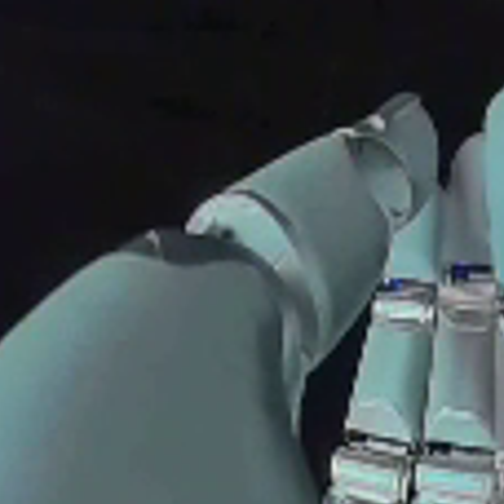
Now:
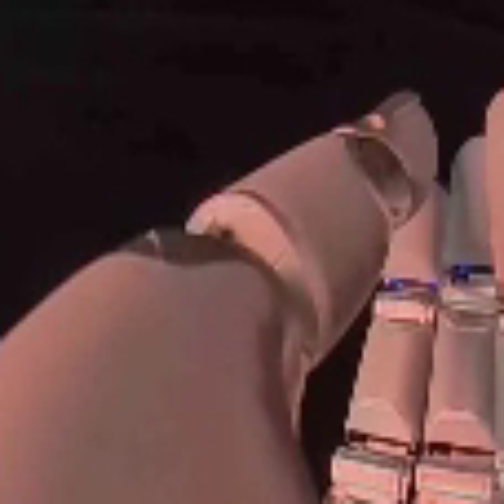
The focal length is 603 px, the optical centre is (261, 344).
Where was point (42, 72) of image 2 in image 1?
[37, 34]
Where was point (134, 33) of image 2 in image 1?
out of view
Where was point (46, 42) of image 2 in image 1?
[41, 4]
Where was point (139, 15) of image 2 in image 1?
out of view
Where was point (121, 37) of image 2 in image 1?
out of view
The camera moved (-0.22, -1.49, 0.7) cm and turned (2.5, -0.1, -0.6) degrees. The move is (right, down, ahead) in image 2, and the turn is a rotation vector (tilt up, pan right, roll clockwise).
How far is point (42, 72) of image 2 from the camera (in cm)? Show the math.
Same point in image 1: (37, 34)
Lens distortion: too large to triangulate
Estimated depth ≈ 88.7 cm
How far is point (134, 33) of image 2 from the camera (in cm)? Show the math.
Same point in image 1: out of view, so can't triangulate
Estimated depth ≈ 87.8 cm
